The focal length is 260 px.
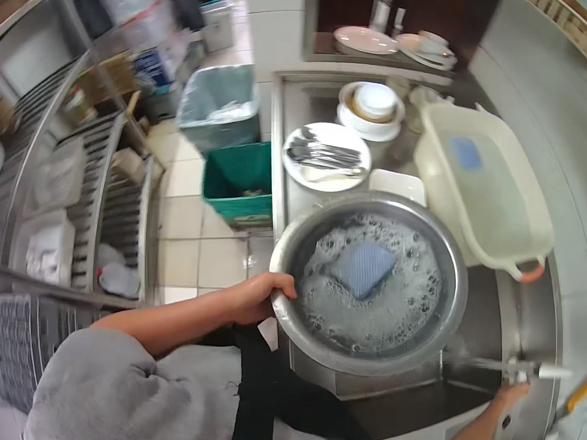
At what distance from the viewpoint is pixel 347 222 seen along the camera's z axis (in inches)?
18.02

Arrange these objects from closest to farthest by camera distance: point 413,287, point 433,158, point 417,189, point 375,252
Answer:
point 413,287 → point 375,252 → point 433,158 → point 417,189

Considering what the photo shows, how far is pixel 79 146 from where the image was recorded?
830 mm

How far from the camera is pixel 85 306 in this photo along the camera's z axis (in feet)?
2.375

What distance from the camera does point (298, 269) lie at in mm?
428

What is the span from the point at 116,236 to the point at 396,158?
4.650ft

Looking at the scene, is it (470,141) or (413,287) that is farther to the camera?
(470,141)

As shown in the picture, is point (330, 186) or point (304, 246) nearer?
point (304, 246)

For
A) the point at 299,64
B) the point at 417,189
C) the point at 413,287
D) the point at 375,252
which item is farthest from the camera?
the point at 299,64

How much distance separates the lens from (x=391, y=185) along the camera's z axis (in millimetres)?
605

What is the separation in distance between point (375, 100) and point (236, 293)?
589 mm

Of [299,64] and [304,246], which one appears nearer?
[304,246]

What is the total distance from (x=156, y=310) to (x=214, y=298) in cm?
8.6

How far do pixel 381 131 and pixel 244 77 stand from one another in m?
0.892

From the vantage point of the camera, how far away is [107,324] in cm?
27.0

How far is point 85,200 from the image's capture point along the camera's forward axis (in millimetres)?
826

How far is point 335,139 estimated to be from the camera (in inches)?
26.87

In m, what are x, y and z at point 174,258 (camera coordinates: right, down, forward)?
(-0.728, 0.234, 1.439)

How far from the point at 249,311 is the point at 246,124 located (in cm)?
87.9

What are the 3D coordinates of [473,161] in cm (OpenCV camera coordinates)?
(47.1, -15.8, 53.7)

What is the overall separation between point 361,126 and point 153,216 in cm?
141.5

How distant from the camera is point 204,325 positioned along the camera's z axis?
316mm

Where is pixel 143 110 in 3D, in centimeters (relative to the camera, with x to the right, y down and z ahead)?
(-106.3, -79.4, 147.5)
